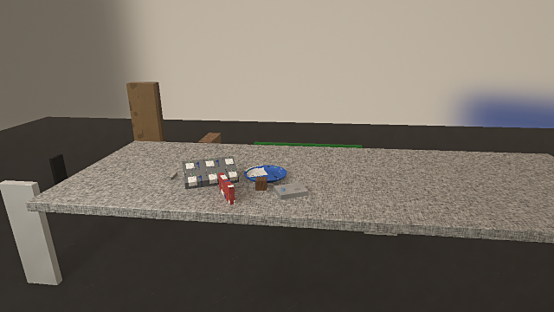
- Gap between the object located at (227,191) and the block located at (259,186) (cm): 8.1
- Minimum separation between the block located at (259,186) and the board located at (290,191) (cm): 2.1
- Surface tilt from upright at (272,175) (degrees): 85
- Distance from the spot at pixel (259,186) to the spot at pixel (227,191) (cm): 11.4
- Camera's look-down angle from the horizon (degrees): 19
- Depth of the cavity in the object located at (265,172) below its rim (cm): 1.2
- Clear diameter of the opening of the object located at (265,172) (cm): 12.9
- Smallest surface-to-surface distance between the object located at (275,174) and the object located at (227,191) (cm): 8.3
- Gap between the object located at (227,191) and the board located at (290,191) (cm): 12.6
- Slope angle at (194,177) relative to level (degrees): 23
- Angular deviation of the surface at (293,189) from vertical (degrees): 86
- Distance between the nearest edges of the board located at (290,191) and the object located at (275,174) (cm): 3.9
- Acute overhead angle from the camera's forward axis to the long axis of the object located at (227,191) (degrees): 23
